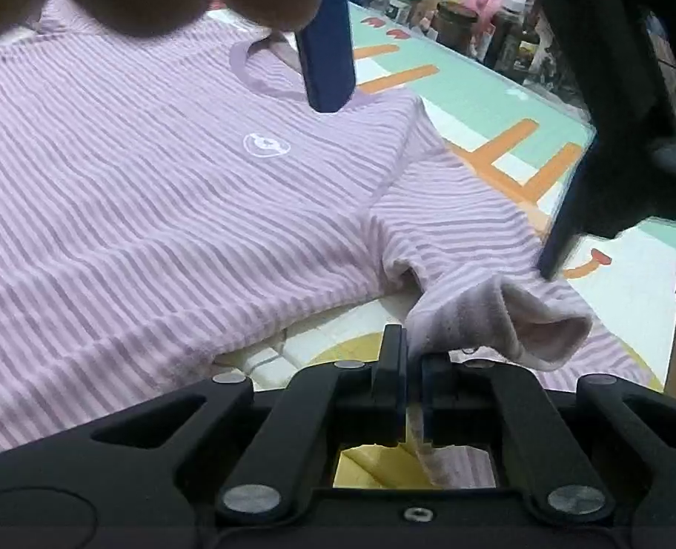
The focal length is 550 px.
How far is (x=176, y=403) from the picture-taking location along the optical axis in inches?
3.25

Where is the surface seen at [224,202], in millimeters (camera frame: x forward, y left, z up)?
(346, 73, 44)

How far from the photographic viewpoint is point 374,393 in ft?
0.31

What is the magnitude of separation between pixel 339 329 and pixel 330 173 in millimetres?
129

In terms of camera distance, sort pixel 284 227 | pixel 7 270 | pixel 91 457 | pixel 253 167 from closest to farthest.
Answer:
pixel 91 457
pixel 7 270
pixel 284 227
pixel 253 167

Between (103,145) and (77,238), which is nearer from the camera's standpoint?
(77,238)

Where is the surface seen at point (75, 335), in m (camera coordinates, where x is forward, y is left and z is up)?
(0.242, 0.125, -0.032)

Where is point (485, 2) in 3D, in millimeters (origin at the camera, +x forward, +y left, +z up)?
(753, -220, 414)

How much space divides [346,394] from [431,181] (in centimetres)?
32.6

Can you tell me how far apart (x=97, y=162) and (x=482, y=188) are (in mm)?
282

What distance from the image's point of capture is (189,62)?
47.4 centimetres

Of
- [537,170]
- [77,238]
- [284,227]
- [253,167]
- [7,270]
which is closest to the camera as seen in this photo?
[7,270]

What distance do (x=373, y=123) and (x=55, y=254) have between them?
11.30 inches

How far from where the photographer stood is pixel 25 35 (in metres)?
0.44

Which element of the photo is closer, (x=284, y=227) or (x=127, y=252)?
(x=127, y=252)

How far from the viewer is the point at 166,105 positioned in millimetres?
411

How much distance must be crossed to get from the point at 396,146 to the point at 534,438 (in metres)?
0.38

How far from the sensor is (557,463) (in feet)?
0.20

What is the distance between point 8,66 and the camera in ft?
1.33

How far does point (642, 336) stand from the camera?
349mm

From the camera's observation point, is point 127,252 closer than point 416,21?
Yes

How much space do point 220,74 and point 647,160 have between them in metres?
0.44

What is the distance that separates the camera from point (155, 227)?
12.52 inches
